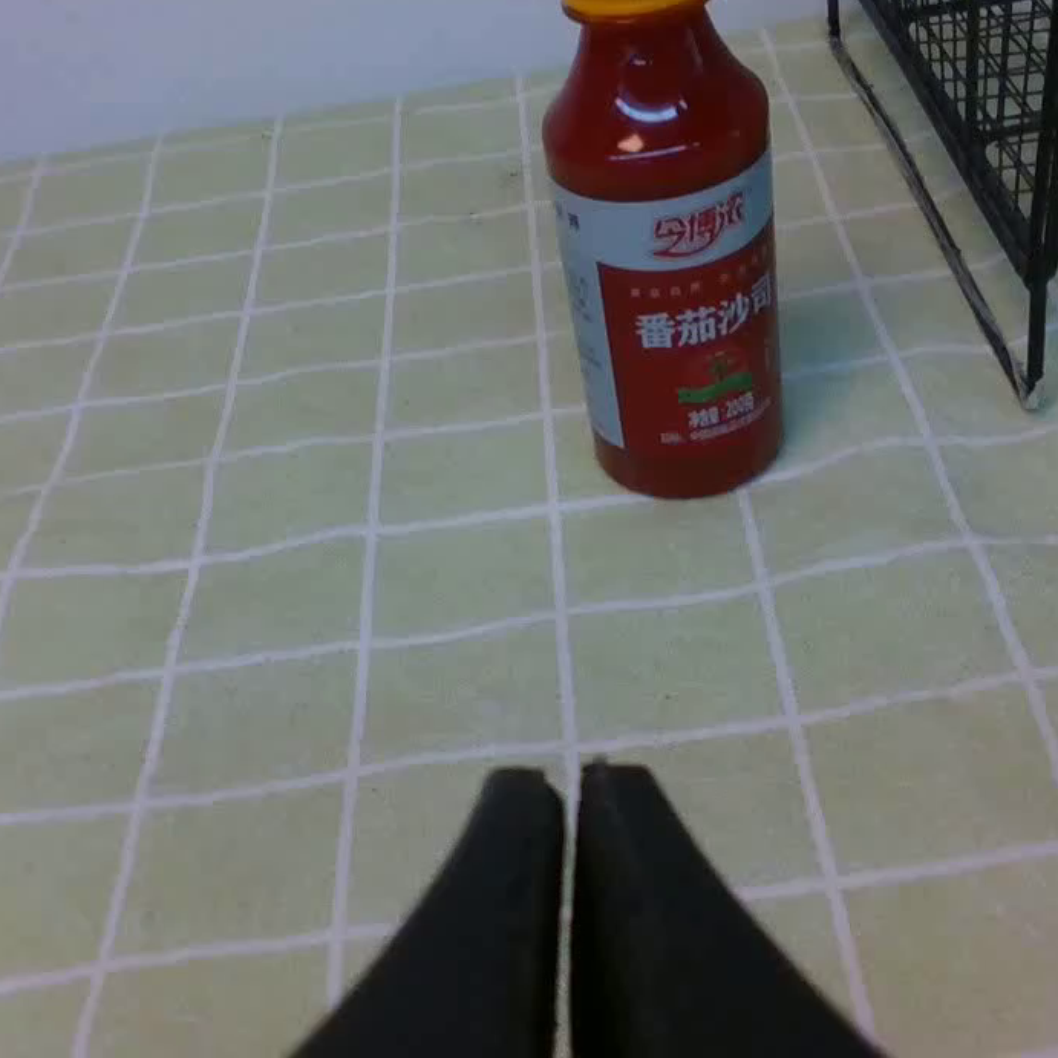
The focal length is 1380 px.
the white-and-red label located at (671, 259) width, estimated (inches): 1.9
